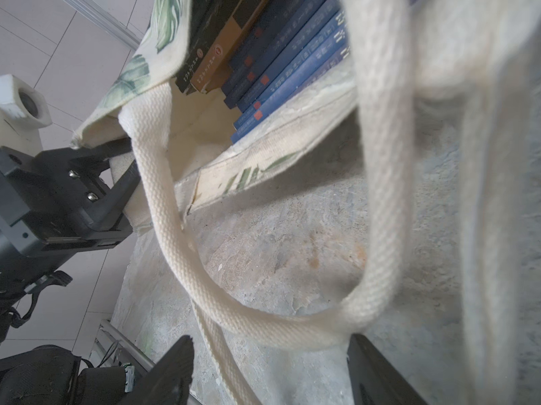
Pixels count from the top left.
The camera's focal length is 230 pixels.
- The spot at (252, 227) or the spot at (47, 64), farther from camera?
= spot at (47, 64)
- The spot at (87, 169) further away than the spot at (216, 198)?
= Yes
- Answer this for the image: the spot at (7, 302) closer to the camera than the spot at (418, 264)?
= No
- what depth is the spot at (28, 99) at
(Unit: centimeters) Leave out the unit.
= 19
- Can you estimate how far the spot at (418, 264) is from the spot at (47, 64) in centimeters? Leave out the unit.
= 90
